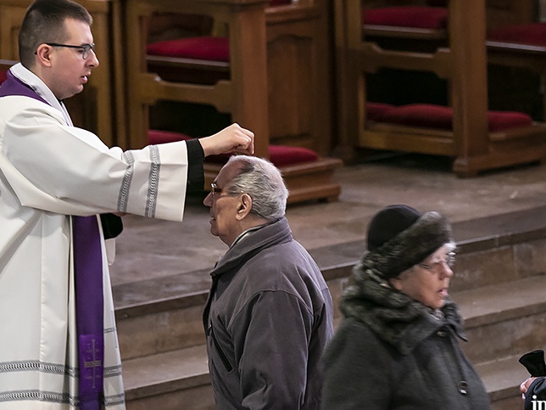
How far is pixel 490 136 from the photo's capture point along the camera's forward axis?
47.4 ft

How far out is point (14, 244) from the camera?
675 cm

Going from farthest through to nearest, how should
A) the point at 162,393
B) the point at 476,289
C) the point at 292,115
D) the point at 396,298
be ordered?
the point at 292,115 → the point at 476,289 → the point at 162,393 → the point at 396,298

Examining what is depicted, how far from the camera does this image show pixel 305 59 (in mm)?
14497

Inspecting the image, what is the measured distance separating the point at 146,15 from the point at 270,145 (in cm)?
108

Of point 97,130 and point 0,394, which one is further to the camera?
point 97,130

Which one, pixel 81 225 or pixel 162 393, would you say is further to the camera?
pixel 162 393

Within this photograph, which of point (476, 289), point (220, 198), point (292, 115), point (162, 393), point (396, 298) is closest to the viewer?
point (396, 298)

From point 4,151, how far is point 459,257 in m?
4.87

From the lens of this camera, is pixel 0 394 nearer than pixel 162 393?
Yes

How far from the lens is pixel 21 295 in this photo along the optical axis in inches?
266

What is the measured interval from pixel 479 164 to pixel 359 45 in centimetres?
107

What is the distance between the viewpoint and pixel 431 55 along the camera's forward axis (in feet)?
47.4

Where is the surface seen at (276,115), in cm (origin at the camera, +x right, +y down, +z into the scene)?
(2, -49, 1416)

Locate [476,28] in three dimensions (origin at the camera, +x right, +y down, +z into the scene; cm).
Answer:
(111, -96, 1421)

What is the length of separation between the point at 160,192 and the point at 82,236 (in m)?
0.29

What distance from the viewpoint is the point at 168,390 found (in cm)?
924

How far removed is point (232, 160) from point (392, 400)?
1.30m

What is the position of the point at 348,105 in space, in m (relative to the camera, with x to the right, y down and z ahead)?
(0.43, -0.57, 15.04)

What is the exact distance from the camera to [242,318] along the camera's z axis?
236 inches

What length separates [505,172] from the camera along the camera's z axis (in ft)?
48.1

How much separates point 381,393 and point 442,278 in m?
0.34

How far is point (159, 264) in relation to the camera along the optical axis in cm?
1124
